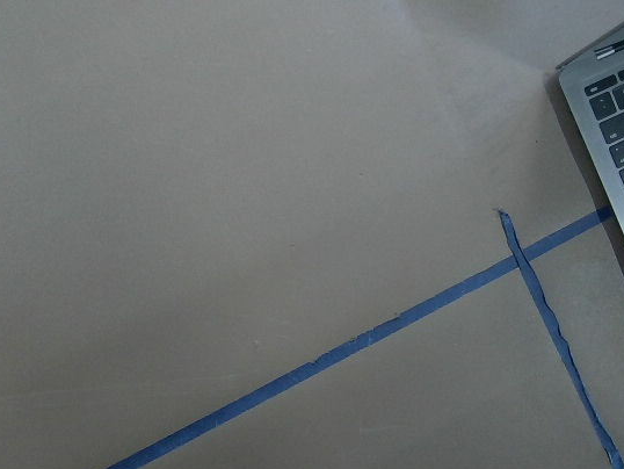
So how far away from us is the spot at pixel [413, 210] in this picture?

Around 38.0cm.

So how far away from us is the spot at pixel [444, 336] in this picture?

Around 38.0cm.

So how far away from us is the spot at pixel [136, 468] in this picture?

Around 35.8cm.

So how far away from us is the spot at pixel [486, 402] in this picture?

Around 38.2cm.

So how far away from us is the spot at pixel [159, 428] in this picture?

Around 36.0cm.

